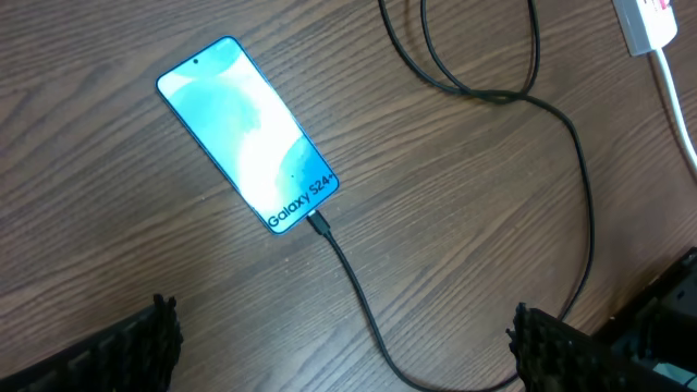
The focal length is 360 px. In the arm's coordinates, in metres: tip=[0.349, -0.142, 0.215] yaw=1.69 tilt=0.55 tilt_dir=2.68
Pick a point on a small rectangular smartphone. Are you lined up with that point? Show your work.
Small rectangular smartphone: at (216, 90)
Spot straight below the gripper: (265, 233)
Offset right in the picture ~ -0.040 m
Offset up in the picture ~ 0.117 m
Picture right, in the arm's axes = (cos(yaw), sin(yaw)) = (cos(1.69), sin(1.69)) = (-0.119, 0.993)
Picture up, in the arm's axes = (-sin(yaw), cos(yaw)) = (-0.993, -0.119)
Move = offset right * picture right + offset up * picture up = -0.040 * (-0.119, 0.993) + 0.117 * (-0.993, -0.119) = (-0.111, -0.054) m
New position = tip + move = (0.349, -0.142) + (-0.111, -0.054) = (0.238, -0.196) m
Distance to move = sqrt((-0.111)**2 + (-0.054)**2) = 0.123 m
Lined up (within 0.02 m)? 0.123 >= 0.02, so no
